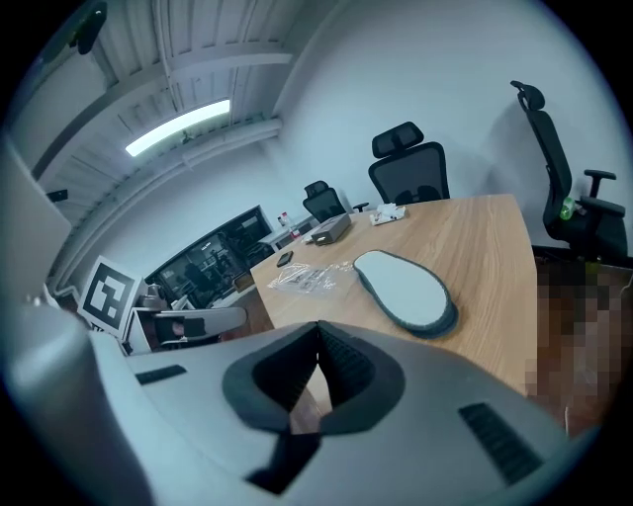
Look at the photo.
- 3D dist the slipper at x=406, y=291 to the bag at x=306, y=278 (centimeters): 34.7
- 3D dist the spot at pixel x=216, y=286 to the spot at pixel x=429, y=336 (centimeters): 339.0
- 3D dist the spot at pixel x=247, y=165 to the spot at pixel x=436, y=315 (centimeters): 329.0
- 3D dist the spot at pixel x=286, y=193 to the spot at pixel x=316, y=295 (centimeters): 293.5
- distance to the bag at x=306, y=278 minus distance to the slipper at x=406, y=291 (centimeters): 29.2
- depth to the spot at pixel x=429, y=336 (centimeters): 16.1
- depth to the spot at pixel x=286, y=193 (centimeters): 294.7
- camera depth of the spot at pixel x=316, y=295 (centimeters): 39.3
